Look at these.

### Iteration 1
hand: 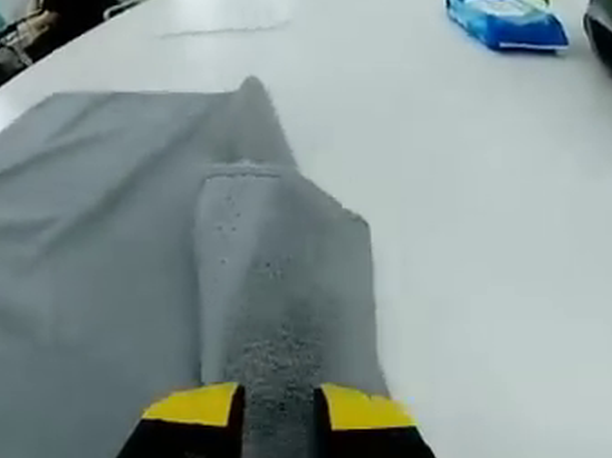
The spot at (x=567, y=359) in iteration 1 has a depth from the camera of 13.6cm.

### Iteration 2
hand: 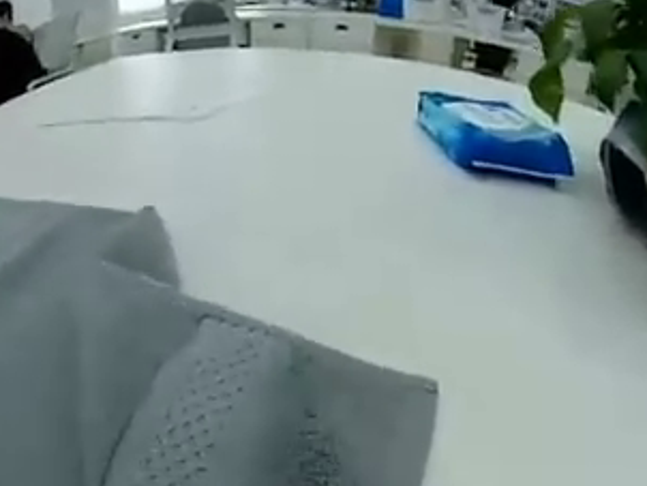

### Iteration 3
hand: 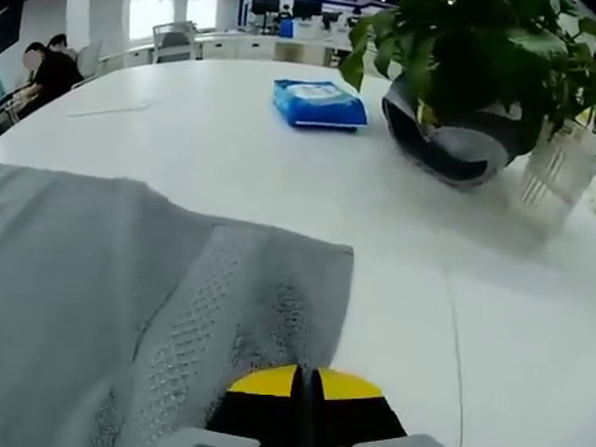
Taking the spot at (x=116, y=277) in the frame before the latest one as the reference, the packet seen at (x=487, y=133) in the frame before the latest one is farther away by 15.1cm.
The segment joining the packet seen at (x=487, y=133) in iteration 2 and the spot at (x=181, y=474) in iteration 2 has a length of 34.7cm.
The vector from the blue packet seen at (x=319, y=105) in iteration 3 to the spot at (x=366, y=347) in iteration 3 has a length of 29.4cm.
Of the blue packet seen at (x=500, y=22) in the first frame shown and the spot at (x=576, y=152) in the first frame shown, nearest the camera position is the spot at (x=576, y=152) in the first frame shown.
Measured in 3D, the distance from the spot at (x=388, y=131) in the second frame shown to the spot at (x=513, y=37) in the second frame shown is 271.3cm.
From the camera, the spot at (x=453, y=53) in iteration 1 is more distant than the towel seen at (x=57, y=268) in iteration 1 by 14.8cm.
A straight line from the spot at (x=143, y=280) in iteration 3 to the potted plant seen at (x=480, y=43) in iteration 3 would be 30.7cm long.
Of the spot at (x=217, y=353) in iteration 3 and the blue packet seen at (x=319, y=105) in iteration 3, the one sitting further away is the blue packet seen at (x=319, y=105) in iteration 3.
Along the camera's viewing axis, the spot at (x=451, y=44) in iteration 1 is 38.2cm out.
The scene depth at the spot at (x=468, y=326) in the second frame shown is 20.1cm.
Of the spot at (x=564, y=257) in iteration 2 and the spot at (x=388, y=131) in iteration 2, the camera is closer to the spot at (x=564, y=257) in iteration 2.
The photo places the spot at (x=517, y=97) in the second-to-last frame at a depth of 73.5cm.
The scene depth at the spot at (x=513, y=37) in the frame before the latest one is 256.3cm.
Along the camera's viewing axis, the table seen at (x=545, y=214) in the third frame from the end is 19.4cm out.
